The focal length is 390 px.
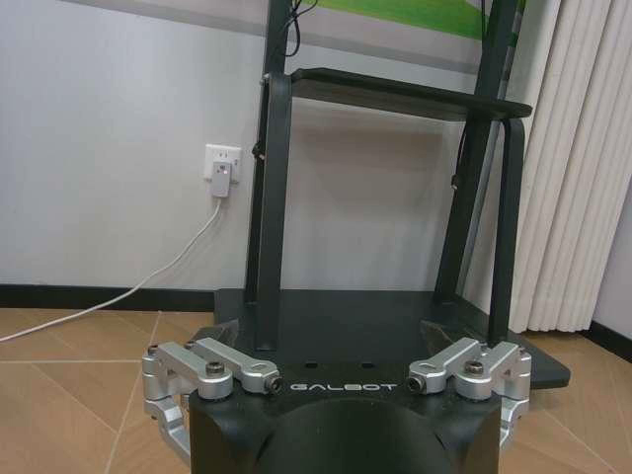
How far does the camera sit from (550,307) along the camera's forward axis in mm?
1106

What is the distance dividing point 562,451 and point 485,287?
0.447 m

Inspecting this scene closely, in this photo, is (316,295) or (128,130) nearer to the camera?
(128,130)

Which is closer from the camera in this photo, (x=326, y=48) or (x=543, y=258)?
(x=326, y=48)

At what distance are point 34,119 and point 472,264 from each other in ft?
3.751

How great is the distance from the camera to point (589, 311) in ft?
3.716

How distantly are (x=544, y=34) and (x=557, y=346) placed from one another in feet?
2.720

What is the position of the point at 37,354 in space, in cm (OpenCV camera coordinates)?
(-54.9, 23.2, 77.1)

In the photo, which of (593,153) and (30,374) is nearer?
(30,374)

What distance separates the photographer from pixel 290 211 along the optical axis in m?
1.022

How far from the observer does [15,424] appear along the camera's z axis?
0.595 m

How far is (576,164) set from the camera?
997 mm

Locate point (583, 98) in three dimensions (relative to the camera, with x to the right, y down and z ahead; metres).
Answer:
(0.683, -0.353, 0.960)

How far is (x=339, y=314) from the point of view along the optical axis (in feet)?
2.999

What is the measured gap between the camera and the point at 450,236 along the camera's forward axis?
1028 millimetres

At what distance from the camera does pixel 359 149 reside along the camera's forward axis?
101.8 centimetres

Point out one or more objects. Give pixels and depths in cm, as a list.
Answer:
- wall socket (222, 155): 94.1 cm

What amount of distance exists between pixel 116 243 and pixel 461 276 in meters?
0.943
